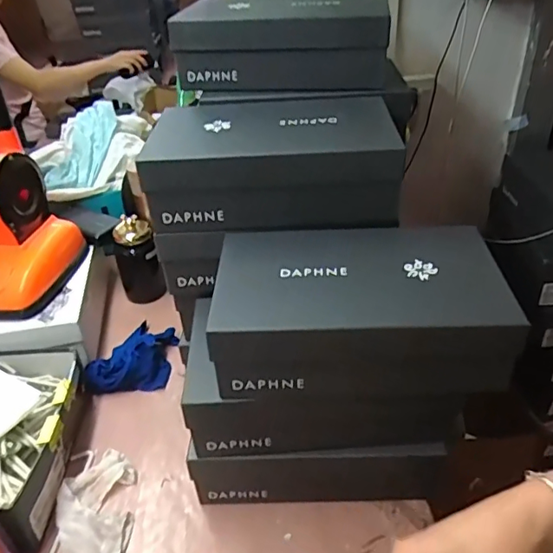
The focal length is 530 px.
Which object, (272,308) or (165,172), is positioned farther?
(165,172)

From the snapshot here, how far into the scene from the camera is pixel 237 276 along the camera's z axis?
554 mm

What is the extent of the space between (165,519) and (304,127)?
0.51m

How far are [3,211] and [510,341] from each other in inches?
28.12

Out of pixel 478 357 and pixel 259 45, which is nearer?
pixel 478 357

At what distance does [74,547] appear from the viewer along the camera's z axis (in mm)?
618

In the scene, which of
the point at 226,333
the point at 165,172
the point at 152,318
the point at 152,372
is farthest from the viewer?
the point at 152,318

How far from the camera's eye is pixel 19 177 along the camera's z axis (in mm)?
835

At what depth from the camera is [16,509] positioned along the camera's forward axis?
22.94 inches

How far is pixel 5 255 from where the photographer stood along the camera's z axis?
2.654ft

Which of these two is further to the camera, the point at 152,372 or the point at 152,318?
the point at 152,318

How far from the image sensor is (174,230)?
63.8 cm

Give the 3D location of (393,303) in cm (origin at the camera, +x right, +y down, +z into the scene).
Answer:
(11.3, 2.7, 51.2)

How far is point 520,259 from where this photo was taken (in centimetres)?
92.8

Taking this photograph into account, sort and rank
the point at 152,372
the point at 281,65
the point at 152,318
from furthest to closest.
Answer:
the point at 152,318
the point at 152,372
the point at 281,65

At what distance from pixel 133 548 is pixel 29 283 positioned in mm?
415

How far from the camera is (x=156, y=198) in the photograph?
24.01 inches

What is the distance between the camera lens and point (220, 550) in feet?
2.02

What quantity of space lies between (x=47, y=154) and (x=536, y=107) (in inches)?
39.87

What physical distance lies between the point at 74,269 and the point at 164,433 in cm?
32.2

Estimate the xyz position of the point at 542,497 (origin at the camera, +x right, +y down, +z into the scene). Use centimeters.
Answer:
(17.1, 14.2, 33.7)

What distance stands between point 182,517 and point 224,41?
0.62 metres

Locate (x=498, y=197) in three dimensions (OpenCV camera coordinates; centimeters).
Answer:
(45.1, -16.1, 106.9)
